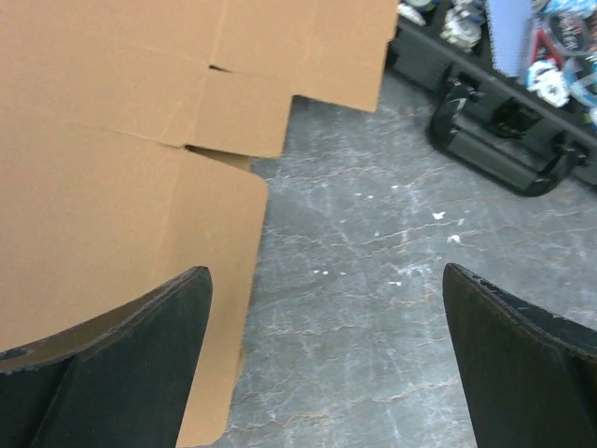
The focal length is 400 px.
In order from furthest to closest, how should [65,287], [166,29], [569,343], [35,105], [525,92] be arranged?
[525,92]
[166,29]
[35,105]
[65,287]
[569,343]

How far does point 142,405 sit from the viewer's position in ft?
0.317

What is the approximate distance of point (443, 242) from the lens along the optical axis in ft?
1.104

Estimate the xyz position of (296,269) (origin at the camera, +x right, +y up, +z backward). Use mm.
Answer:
(-1, -33, -299)

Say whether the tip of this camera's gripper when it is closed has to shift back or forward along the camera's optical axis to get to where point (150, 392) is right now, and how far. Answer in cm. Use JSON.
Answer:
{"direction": "back", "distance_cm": 4.8}

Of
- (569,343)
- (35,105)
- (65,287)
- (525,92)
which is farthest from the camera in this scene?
(525,92)

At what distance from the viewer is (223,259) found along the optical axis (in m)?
0.259

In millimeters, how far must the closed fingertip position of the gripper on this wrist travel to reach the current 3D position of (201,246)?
130

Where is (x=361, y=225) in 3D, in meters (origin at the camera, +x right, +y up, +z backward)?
(0.052, -0.001, -0.323)

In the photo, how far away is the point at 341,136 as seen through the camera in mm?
347

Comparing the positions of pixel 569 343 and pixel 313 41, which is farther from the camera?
pixel 313 41

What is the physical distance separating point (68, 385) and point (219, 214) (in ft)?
0.648

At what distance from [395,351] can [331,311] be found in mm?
58

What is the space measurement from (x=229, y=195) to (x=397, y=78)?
21.9cm

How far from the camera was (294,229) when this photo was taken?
1.015 ft

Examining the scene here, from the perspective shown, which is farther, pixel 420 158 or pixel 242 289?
pixel 420 158

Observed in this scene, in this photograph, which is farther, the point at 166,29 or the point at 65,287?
the point at 166,29

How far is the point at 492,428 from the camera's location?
10.0 centimetres

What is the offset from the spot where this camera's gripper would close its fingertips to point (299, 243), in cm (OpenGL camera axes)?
(-0.9, 0.5, -15.8)

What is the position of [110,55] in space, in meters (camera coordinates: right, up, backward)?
(-0.123, 0.111, -0.275)

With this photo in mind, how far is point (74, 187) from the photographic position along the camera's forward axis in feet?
0.811

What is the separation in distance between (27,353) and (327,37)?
0.282 m

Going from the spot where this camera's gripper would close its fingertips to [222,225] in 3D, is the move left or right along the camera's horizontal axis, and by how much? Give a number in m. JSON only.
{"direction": "left", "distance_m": 0.059}

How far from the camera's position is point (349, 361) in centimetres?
28.6

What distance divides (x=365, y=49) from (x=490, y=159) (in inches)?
5.97

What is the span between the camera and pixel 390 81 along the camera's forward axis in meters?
0.380

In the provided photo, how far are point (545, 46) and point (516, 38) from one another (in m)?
0.034
